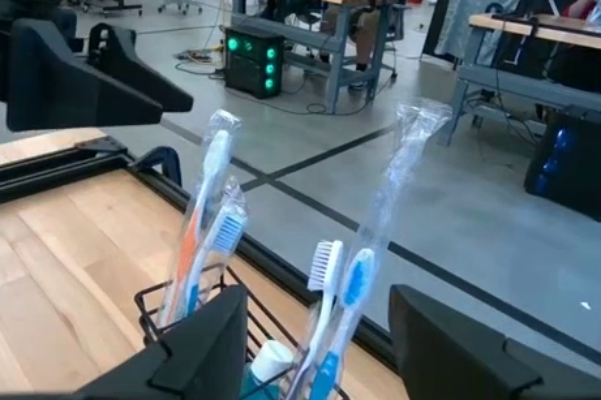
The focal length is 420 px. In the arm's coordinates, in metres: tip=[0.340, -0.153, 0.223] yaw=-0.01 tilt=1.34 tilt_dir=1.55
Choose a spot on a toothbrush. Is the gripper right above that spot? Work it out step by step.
Toothbrush: at (325, 274)
Where the gripper would land: below the image
Error right in the image ≈ 0.017 m
Error up in the image ≈ 0.109 m
Image right, in the arm's axes = (cos(yaw), sin(yaw)) = (cos(-0.01), sin(-0.01)) = (1.000, -0.010)
Image up, in the arm's axes = (-sin(yaw), cos(yaw)) = (0.010, 1.000)
Move = error right × image right + error up × image up = 0.017 × (1.000, -0.010) + 0.109 × (0.010, 1.000) = (0.018, 0.109) m
Goal = tip + move = (0.340, -0.153) + (0.018, 0.109) = (0.358, -0.044) m
Length of the move = √(0.018² + 0.109²) = 0.110 m
Lined up (within 0.02 m)? 0.110 ≥ 0.02, so no
